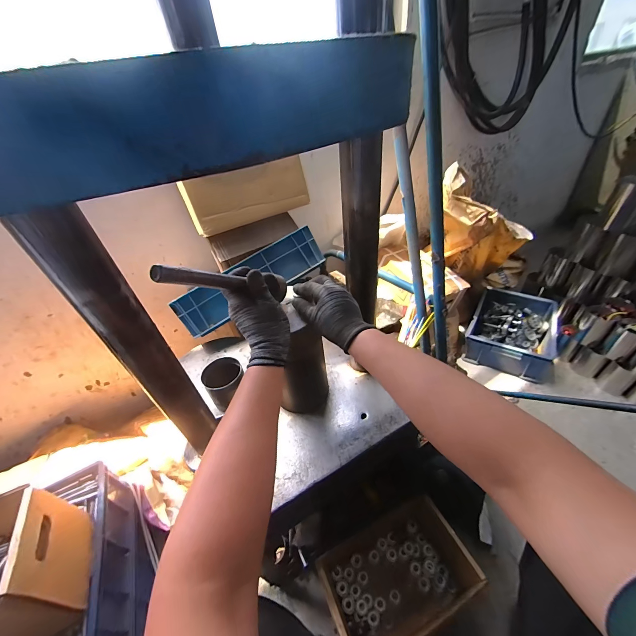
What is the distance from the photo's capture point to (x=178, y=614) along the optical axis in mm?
215

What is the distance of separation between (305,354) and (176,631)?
15.13 inches

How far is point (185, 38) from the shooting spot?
0.26 m

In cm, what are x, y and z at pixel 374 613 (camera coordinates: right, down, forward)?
(13.2, 68.9, 65.3)

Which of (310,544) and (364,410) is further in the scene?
(310,544)

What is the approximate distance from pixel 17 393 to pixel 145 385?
32.39 inches

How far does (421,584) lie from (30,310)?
1.24 m

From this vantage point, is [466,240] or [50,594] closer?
[50,594]

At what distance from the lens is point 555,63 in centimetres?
114.7

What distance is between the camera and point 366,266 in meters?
0.52

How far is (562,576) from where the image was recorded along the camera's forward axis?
22.6 cm

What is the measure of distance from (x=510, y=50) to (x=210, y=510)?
58.72 inches

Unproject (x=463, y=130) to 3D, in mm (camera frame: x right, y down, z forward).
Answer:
(610, -787, 1179)

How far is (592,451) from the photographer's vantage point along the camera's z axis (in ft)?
3.06

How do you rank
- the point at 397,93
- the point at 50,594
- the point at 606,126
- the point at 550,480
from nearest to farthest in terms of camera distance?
the point at 550,480 < the point at 397,93 < the point at 50,594 < the point at 606,126

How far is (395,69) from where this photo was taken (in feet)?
1.06

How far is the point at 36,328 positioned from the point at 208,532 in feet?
2.94

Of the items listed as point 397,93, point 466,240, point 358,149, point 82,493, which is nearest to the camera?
point 397,93

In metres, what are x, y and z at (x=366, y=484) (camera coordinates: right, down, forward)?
(0.143, 0.488, 0.824)

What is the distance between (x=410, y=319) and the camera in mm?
739

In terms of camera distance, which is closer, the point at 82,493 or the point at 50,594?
the point at 50,594

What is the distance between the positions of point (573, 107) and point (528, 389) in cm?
127.5

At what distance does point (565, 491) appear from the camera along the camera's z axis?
0.24 meters
